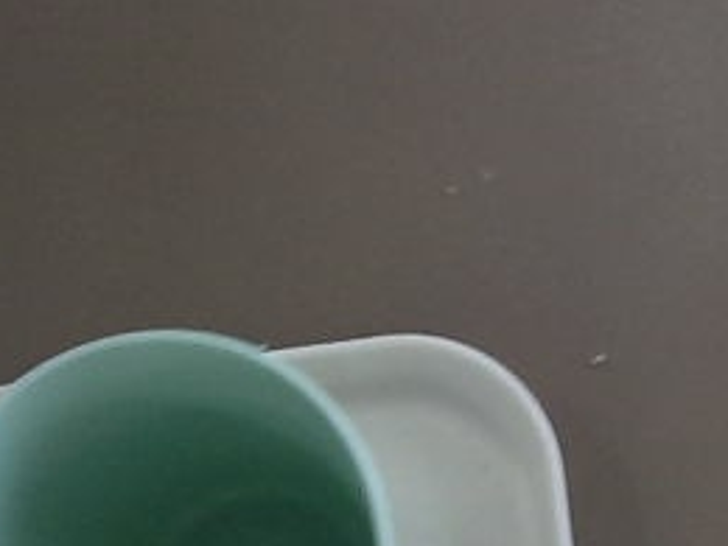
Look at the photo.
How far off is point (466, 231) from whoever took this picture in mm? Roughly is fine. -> Its depth is about 300 millimetres.
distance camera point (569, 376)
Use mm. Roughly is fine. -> 286 millimetres, roughly.
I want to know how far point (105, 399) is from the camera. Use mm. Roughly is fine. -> 226 millimetres, roughly.
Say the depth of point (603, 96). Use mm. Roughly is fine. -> 306 millimetres, roughly.
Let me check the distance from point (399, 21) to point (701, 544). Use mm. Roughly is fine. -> I'd say 144 millimetres.
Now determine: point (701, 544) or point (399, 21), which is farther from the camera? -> That would be point (399, 21).
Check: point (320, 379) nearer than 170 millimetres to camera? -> no
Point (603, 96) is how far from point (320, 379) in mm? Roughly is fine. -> Around 95 millimetres.
